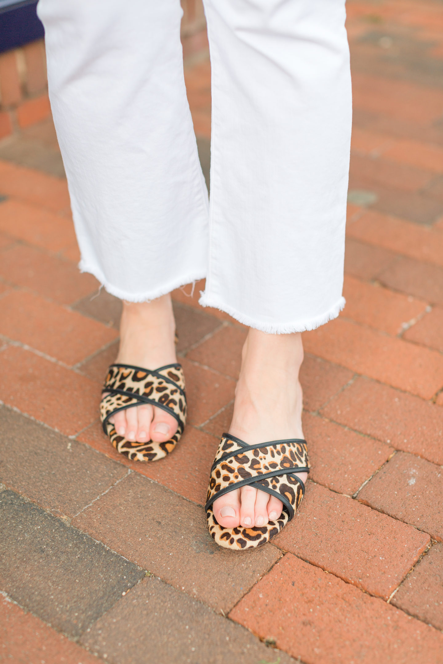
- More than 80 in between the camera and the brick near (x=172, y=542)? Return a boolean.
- false
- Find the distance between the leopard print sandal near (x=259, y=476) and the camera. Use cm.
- It's 96.1 cm away.
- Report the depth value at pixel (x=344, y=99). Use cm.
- It's 88.7 cm away.
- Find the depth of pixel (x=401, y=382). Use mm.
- Pixel (x=401, y=382) sits about 1134 mm away.
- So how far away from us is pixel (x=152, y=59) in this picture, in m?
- It's 0.913 m away.
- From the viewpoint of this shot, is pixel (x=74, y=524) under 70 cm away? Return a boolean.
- false
